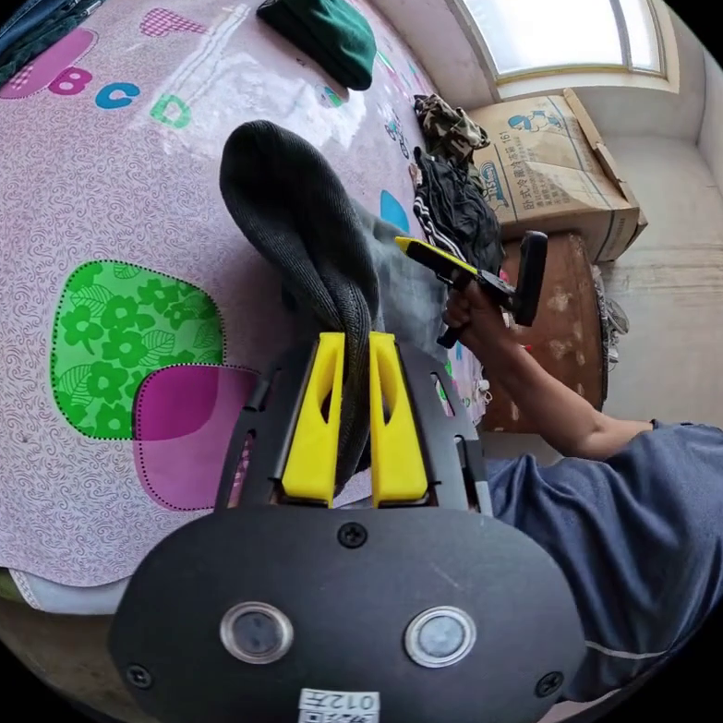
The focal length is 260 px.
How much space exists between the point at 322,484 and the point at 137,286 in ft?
0.636

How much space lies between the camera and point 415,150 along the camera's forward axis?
0.634 m

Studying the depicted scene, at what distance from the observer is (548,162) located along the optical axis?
3.343 feet

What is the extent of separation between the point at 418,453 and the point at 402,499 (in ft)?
0.048

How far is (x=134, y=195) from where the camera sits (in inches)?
4.86

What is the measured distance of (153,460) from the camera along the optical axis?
155 mm

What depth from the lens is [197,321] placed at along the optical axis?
7.44 inches

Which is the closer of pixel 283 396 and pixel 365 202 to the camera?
pixel 283 396

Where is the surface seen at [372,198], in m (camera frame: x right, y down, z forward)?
(0.025, -0.302, 0.424)

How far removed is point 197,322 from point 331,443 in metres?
0.180

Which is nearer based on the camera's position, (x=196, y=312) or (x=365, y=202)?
(x=196, y=312)

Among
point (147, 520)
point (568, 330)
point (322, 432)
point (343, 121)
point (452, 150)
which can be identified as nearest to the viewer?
point (322, 432)

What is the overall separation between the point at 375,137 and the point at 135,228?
1.813 feet

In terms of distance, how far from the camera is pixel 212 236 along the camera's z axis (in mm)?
193

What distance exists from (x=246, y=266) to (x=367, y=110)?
0.553 metres

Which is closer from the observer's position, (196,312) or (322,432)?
(322,432)

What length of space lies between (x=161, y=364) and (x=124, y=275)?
0.073m

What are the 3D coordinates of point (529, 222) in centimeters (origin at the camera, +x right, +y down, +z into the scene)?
(93.8, -73.6, 112.8)

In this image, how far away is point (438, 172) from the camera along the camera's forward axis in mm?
684

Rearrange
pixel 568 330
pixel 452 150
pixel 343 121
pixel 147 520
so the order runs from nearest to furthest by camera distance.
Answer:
pixel 147 520 → pixel 343 121 → pixel 452 150 → pixel 568 330

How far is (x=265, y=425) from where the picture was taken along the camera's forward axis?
3.05 inches

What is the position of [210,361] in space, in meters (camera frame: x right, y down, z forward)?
(-0.129, 0.002, 0.199)

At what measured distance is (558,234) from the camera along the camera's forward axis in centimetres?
110.3
